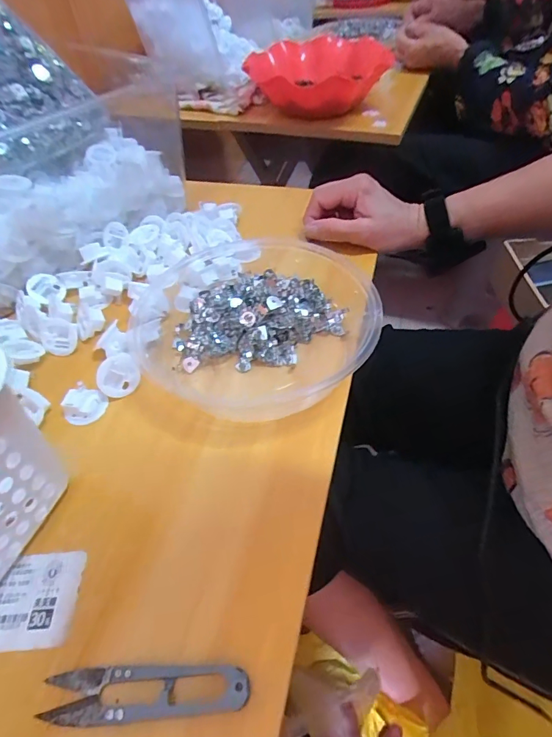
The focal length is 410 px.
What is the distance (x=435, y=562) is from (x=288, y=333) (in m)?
0.220

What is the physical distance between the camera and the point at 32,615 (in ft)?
0.764

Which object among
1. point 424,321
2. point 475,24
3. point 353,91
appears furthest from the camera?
point 424,321

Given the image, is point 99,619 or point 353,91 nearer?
point 99,619

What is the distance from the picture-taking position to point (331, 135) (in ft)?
2.092

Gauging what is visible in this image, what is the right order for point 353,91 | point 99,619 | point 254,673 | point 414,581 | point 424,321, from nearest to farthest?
point 254,673, point 99,619, point 414,581, point 353,91, point 424,321

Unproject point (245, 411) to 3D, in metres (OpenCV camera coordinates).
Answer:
(-0.023, 0.032, 0.308)

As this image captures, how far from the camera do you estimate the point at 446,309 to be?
1.062 metres

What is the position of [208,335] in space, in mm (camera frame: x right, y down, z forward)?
(-58, -28, 354)

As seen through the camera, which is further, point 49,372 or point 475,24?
point 475,24

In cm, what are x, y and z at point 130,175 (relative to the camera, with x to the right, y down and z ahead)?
(-15.6, -20.7, 44.4)

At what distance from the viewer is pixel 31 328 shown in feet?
1.242

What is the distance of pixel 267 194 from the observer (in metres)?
0.535

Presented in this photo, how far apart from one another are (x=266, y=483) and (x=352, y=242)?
0.269 metres

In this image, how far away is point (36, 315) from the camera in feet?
1.230

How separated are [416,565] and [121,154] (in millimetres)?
513

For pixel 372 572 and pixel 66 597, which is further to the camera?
pixel 372 572

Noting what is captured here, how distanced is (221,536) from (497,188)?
1.294 feet

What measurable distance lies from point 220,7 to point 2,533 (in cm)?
103.1

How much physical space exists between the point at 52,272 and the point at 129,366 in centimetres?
17.0

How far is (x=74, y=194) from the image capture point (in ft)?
1.377

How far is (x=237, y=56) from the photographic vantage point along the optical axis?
31.54 inches

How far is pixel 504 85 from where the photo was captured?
66.0 cm
